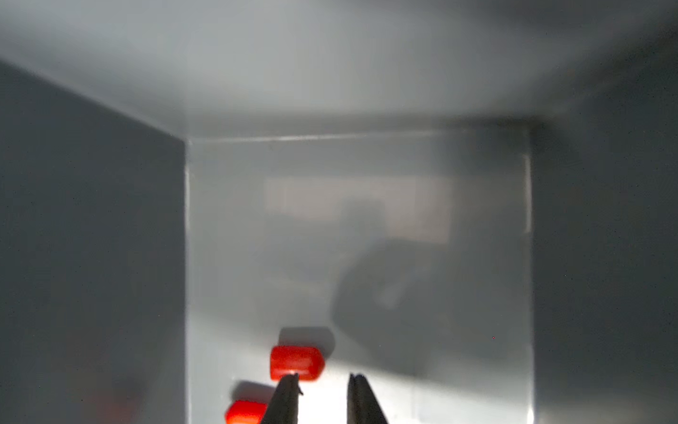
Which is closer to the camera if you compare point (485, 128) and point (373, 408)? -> That would be point (373, 408).
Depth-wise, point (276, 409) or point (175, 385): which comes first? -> Point (276, 409) is nearer.
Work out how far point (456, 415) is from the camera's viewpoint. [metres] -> Roughly 0.114 metres.
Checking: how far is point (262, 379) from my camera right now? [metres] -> 0.120 metres or so.
